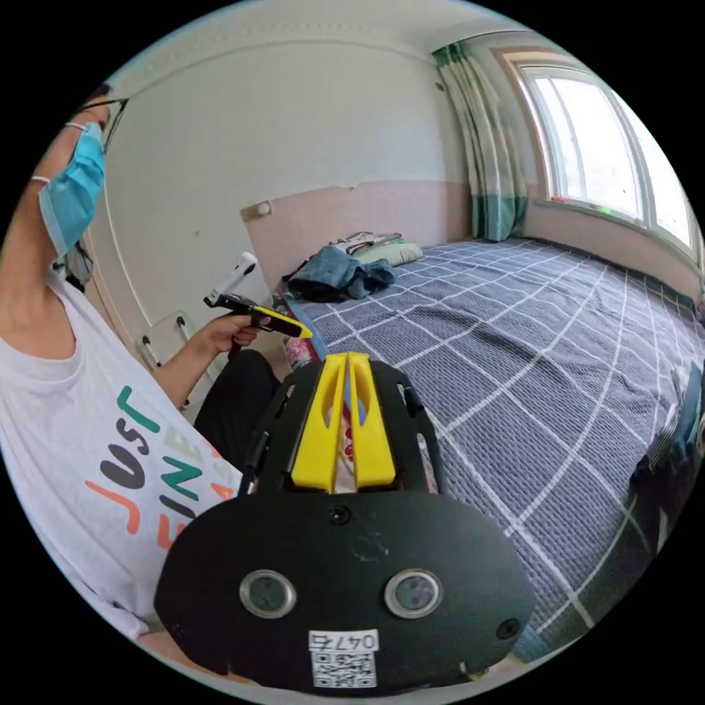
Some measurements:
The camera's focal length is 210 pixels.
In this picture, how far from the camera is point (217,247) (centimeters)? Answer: about 104.0 centimeters
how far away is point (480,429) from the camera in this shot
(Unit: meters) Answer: about 0.281 meters
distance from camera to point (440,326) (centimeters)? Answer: about 54.1 centimeters
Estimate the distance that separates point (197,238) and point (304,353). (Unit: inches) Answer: about 47.2 inches
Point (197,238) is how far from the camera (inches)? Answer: about 37.8 inches
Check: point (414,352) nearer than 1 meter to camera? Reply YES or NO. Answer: YES
